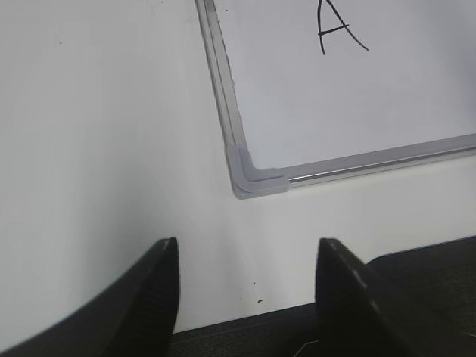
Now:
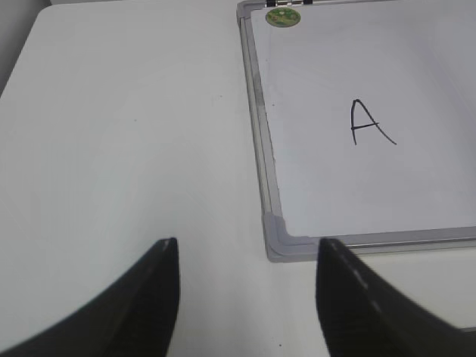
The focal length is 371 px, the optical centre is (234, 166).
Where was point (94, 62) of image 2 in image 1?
out of view
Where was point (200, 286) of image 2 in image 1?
[165, 234]
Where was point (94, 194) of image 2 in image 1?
[26, 141]
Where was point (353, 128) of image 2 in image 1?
[321, 33]
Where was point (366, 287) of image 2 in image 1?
on the gripper
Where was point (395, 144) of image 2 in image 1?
[367, 49]
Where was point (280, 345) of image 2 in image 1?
[254, 283]
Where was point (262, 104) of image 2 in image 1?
[213, 10]
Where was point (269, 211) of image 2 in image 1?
[232, 144]
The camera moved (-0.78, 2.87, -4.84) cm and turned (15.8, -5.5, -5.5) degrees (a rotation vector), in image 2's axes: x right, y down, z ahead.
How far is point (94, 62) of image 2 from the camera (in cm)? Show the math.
In image 1: out of view, so can't triangulate
Depth ~ 55.2 cm
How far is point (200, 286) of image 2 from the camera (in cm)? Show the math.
In image 1: (165, 234)
Lens distortion: small
Without the rotation = (165, 234) rotated by (-15.8, 5.5, 5.5) degrees = (185, 340)
Shift in y = 340 - 286 = 54 px
Pixels from centre = 340 - 166 = 174 px
Depth = (focal length * move down - pixels from centre * move ahead) / shift = (371 * 2.87 - 174 * (-4.84)) / 54 = (1064.77 - (-842.16)) / 54 = 1906.93 / 54 = 35.3 cm
